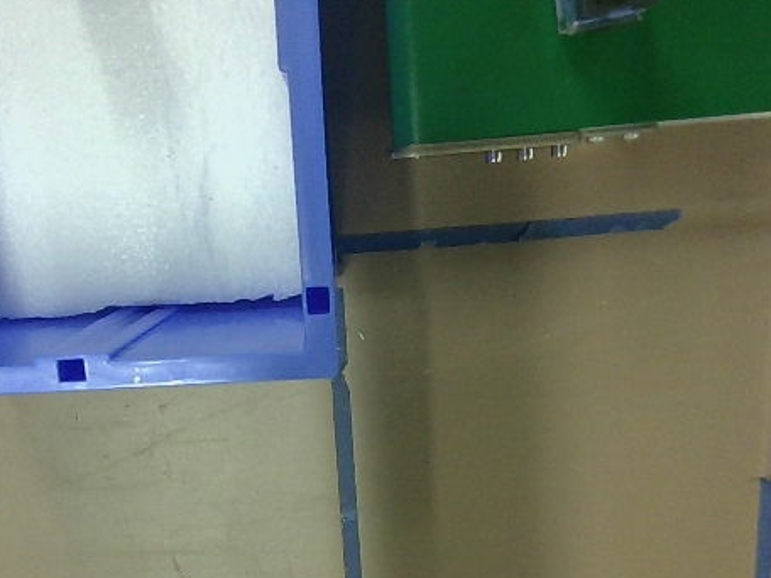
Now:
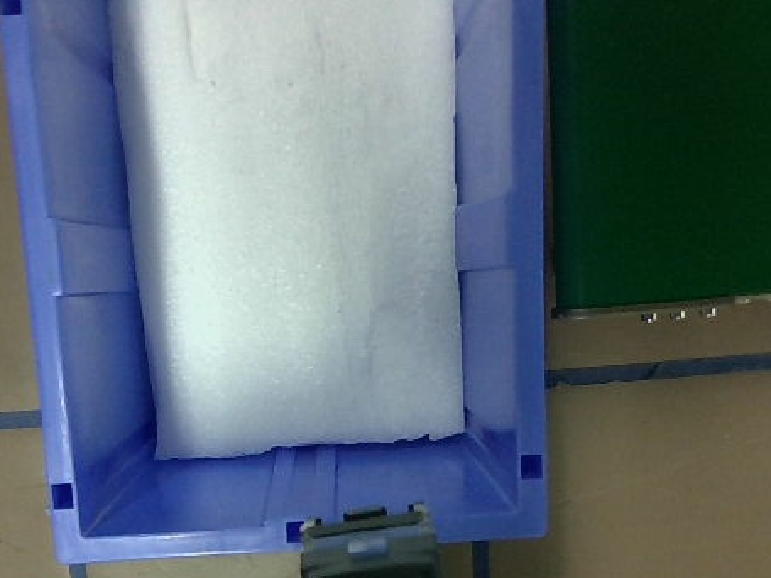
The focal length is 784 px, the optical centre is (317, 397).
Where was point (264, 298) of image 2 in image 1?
[88, 141]
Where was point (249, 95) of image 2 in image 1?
out of view
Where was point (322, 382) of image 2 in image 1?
[154, 235]
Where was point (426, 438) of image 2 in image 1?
[270, 298]
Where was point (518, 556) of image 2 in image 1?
[381, 429]
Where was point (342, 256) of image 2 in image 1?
[169, 93]
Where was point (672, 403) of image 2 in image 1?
[543, 264]
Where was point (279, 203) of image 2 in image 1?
[98, 33]
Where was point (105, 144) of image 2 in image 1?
out of view
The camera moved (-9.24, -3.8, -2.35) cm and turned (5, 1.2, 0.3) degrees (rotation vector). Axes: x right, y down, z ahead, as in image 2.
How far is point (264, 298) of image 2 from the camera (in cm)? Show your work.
In image 1: (88, 141)
Lens distortion: small
Without the rotation = (88, 141) rotated by (-5, -1.2, -0.3) degrees = (75, 215)
Parallax in x = 75 - 264 = -189 px
Pixels from centre = 75 - 317 = -242 px
Depth = (focal length * move right - pixels from centre * move ahead) / parallax = (784 * (-9.24) - (-242) * (-2.35)) / (-189) = (-7244.16 - 568.7) / (-189) = -7812.86 / (-189) = 41.3 cm
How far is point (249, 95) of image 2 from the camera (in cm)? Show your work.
In image 1: out of view, so can't triangulate
Depth ≈ 39.6 cm
